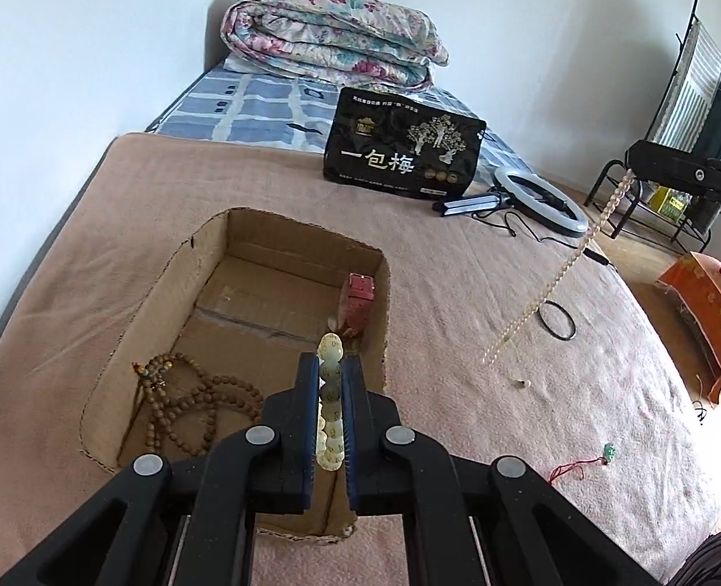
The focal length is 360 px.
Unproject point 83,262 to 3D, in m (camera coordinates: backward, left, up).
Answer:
(-0.294, 0.287, 0.028)

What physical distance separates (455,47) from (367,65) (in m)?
0.71

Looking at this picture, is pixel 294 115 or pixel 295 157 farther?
pixel 294 115

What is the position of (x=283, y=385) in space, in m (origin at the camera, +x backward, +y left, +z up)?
(-0.279, 0.061, -0.075)

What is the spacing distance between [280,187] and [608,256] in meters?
1.69

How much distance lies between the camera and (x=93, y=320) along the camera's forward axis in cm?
25.9

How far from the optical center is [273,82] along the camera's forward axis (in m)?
0.92

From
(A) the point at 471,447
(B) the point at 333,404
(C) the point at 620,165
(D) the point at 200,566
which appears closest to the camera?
(D) the point at 200,566

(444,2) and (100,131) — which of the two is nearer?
(100,131)

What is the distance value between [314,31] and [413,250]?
34.84 inches

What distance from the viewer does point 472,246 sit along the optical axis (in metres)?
0.52

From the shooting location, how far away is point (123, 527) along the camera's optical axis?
45 millimetres

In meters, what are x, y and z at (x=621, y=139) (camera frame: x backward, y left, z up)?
(-1.788, -1.792, 0.978)

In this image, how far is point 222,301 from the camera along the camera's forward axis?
315 millimetres

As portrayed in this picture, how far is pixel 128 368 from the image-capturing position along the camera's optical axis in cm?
20.7

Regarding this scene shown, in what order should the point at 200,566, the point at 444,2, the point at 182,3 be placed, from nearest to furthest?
the point at 200,566
the point at 182,3
the point at 444,2

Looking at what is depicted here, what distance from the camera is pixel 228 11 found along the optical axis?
75.1cm

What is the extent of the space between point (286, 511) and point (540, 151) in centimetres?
226.9

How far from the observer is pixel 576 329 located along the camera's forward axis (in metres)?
0.45

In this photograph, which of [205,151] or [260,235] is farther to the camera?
[205,151]

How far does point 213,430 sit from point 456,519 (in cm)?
22.2

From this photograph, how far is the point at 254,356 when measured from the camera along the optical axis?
0.948 feet

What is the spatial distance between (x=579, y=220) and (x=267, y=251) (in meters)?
0.68
